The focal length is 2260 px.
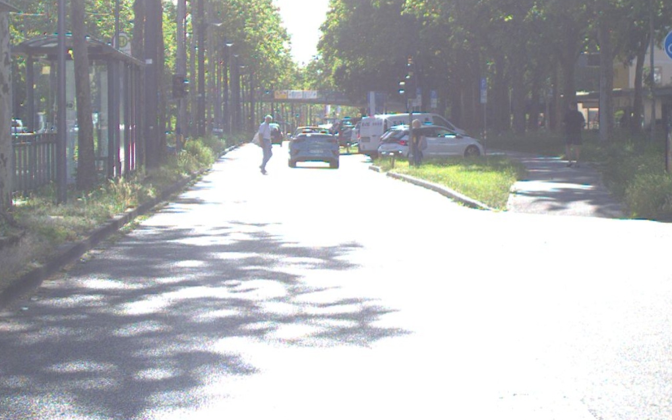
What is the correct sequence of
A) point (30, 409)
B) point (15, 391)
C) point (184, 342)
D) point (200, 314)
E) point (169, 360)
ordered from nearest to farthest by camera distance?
point (30, 409), point (15, 391), point (169, 360), point (184, 342), point (200, 314)

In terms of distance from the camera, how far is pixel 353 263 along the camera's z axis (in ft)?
78.4

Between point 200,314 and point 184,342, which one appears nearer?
point 184,342

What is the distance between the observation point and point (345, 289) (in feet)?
66.4

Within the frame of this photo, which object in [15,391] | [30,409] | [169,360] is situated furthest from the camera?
[169,360]

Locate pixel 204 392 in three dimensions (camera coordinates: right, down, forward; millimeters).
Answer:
(-738, 1019, 12724)

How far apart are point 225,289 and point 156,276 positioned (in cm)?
165

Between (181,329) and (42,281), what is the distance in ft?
9.94

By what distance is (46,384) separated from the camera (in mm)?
13081

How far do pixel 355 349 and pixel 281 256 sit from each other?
10.2 metres

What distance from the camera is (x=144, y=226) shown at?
103 ft

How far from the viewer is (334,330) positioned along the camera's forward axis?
16361 millimetres

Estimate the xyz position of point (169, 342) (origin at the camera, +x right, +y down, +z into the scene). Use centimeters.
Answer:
(-115, 90, 1551)

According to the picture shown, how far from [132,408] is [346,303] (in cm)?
680

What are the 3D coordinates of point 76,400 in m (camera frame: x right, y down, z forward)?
(-1.41, 1.03, 12.30)

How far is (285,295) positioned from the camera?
19378 millimetres

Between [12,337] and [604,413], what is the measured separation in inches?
210

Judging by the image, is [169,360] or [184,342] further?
[184,342]

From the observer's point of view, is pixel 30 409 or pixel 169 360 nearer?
pixel 30 409

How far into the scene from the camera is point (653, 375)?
13.6 meters

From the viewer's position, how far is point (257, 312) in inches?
704

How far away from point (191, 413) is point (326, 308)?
21.0ft

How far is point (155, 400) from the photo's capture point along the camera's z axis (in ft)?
40.5
